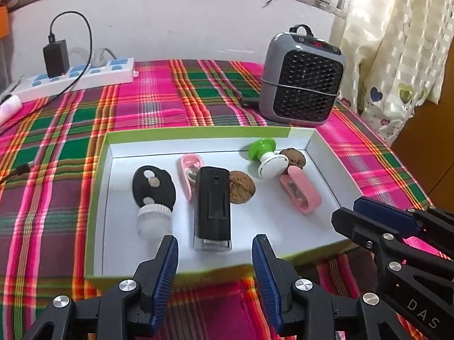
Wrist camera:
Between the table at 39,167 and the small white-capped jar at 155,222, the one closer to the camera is the small white-capped jar.
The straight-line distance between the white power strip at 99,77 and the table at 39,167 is 209 millimetres.
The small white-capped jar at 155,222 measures 26 millimetres across.
